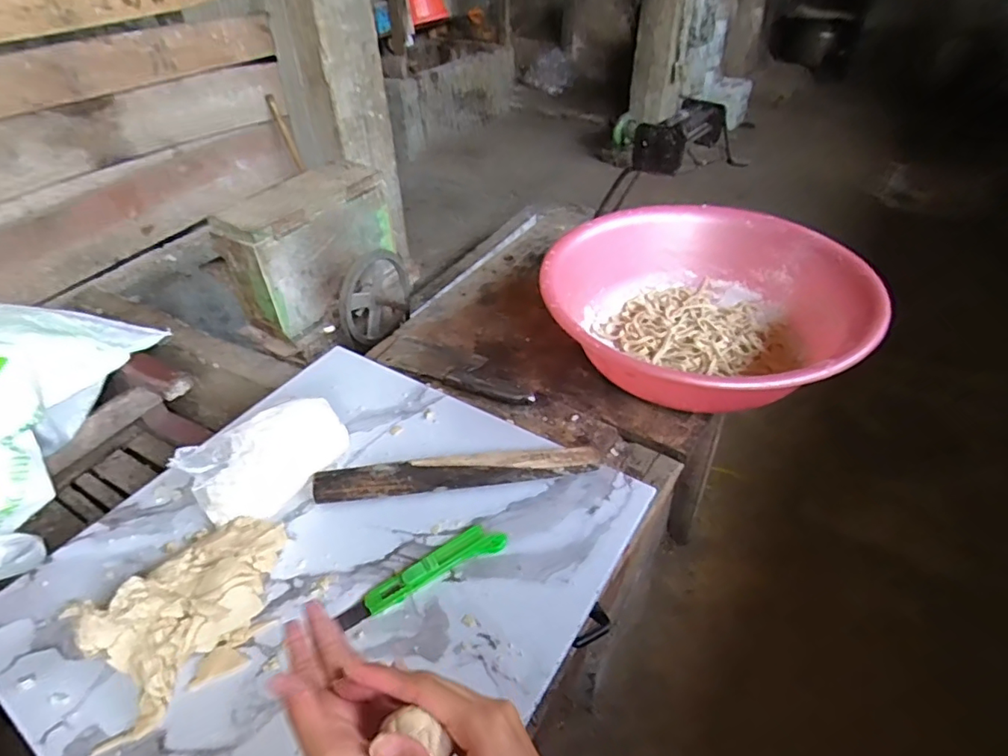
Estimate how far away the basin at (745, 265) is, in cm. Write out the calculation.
Endpoints: (545, 306), (892, 306)
Actual size ~ 46.8 cm
Size in the image = 892 - 545 = 347 px
Focal length ~ 550 px
Distance = focal length * actual size / size in the image = 550 * 46.8 / 347 = 74.2 cm
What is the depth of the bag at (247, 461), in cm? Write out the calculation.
Endpoints: (195, 499), (346, 427)
Actual size ~ 18.1 cm
Size in the image = sqrt((346 - 195)**2 + (499 - 427)**2) = 167 px
Distance = focal length * actual size / size in the image = 550 * 18.1 / 167 = 59.6 cm
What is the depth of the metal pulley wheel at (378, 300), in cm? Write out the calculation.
Endpoints: (371, 251), (371, 347)
Actual size ~ 20.1 cm
Size in the image = 347 - 251 = 96 px
Distance = focal length * actual size / size in the image = 550 * 20.1 / 96 = 115.2 cm
